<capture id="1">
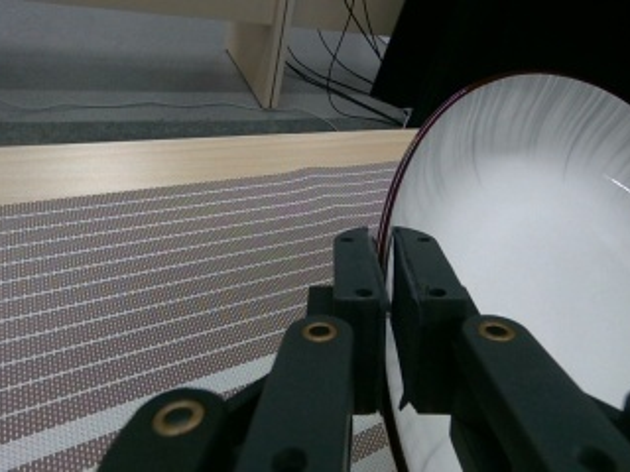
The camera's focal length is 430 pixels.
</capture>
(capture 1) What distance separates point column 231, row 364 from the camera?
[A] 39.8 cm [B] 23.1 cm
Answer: B
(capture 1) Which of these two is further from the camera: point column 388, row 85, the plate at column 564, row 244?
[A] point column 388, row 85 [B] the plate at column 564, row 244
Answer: A
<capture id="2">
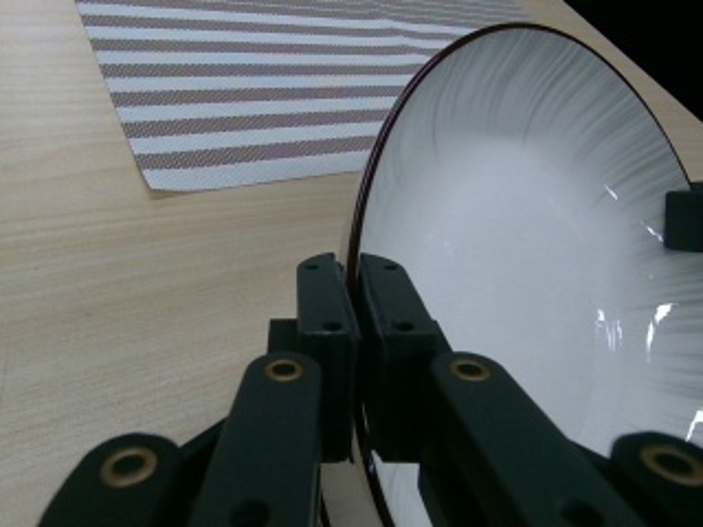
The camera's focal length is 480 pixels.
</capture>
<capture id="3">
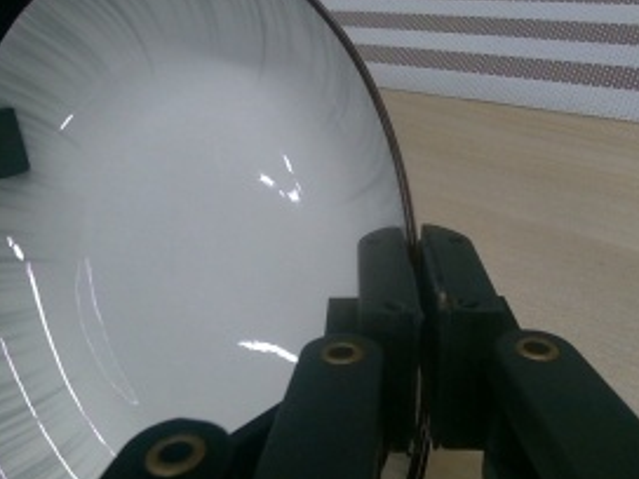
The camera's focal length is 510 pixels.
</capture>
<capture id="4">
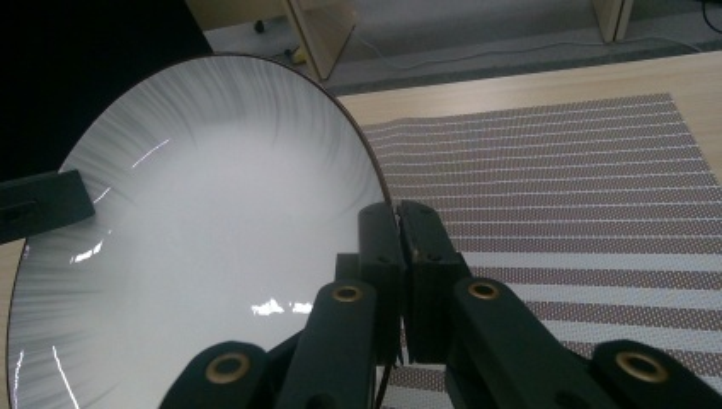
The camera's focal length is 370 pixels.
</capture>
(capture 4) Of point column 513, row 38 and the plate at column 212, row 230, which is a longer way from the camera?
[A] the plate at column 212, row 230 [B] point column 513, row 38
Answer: B
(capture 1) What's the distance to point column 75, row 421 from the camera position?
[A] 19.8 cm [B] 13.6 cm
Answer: A
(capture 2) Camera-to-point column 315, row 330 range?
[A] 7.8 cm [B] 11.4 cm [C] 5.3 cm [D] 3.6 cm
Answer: A
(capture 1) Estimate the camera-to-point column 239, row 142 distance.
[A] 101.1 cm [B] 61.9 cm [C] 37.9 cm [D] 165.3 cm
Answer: C
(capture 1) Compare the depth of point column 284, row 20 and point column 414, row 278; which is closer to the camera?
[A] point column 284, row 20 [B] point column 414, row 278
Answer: B
